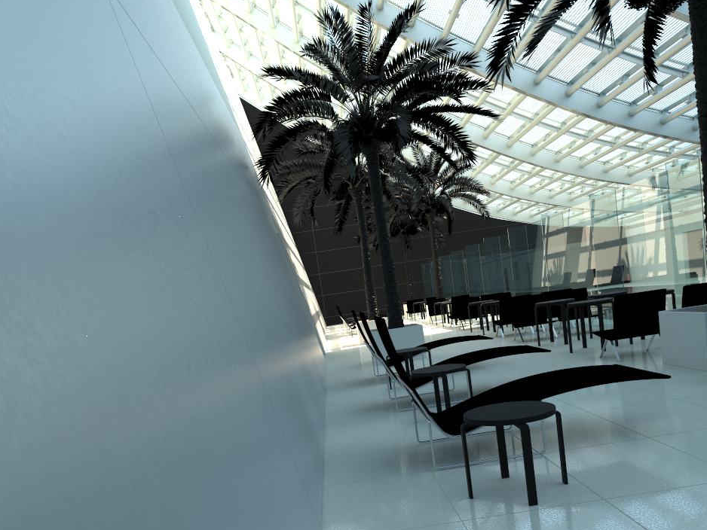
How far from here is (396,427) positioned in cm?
636

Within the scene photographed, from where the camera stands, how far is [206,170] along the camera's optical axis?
5.29 metres

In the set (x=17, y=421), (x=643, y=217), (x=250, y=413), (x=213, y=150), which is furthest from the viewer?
(x=643, y=217)

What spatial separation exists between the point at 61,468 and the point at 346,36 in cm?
1203

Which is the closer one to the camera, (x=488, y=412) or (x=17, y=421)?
(x=17, y=421)

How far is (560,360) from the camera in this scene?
31.2ft

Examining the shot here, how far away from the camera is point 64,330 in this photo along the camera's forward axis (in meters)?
1.31

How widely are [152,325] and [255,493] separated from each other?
0.83 m

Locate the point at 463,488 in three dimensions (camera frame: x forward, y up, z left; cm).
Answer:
(410, -144, -72)

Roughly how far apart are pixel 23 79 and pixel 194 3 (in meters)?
20.9

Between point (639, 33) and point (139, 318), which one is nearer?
point (139, 318)

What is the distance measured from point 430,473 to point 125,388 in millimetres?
3454

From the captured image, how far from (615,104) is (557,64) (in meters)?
2.78

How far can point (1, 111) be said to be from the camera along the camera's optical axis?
1.51m

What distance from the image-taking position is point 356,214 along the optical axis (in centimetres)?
3809

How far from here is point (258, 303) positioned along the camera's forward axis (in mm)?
5250

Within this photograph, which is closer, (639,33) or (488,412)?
(488,412)

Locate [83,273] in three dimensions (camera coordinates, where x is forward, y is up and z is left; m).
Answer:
(1.57, -0.02, 0.63)

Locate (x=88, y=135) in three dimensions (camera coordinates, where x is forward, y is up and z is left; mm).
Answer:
(2164, 396, 826)

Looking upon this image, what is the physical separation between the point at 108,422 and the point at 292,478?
7.31 ft

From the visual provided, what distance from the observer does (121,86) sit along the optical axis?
311 cm

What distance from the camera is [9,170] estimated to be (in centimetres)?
140

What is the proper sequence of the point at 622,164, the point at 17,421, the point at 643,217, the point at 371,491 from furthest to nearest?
the point at 622,164 → the point at 643,217 → the point at 371,491 → the point at 17,421
